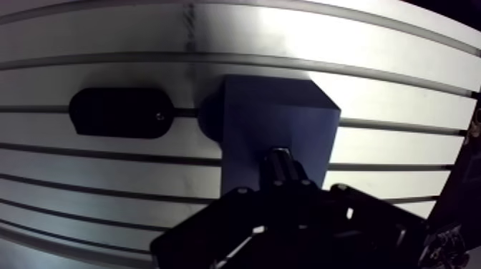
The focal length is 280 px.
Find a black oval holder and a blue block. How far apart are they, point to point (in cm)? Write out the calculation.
Black oval holder: pixel (119, 113), depth ≈ 22.5 cm
Blue block: pixel (287, 118), depth ≈ 16.7 cm
Difference across the image ≈ 13.2 cm
Depth difference = 22.5 - 16.7 = 5.8 cm
Total distance = √(difference across the image² + depth difference²) = √(13.2² + 5.8²) = 14.4 cm
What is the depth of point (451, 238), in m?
1.56
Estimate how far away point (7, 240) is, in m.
0.33
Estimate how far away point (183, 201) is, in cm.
29.0
